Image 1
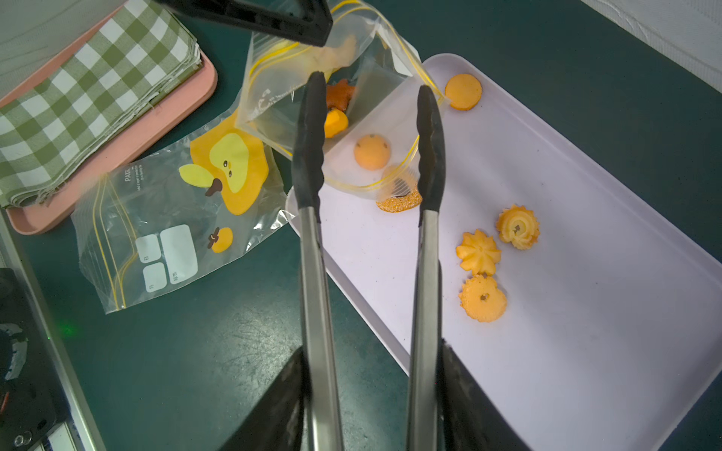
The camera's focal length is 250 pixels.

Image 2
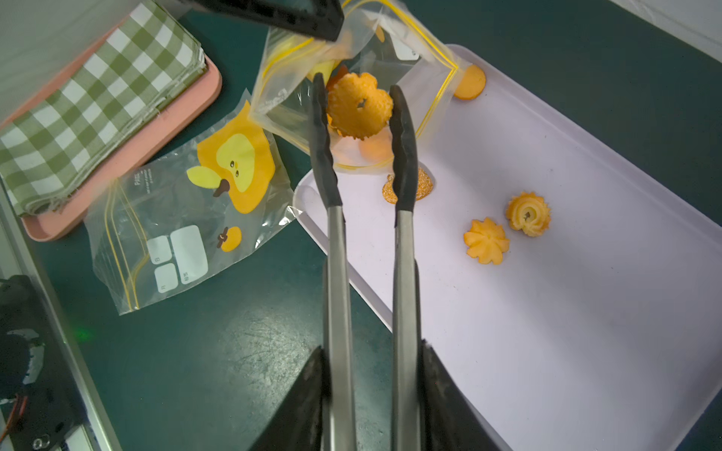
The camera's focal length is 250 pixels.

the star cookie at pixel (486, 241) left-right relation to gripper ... right
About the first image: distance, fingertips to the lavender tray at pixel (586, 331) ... 0.25 metres
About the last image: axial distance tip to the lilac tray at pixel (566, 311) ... 0.11 metres
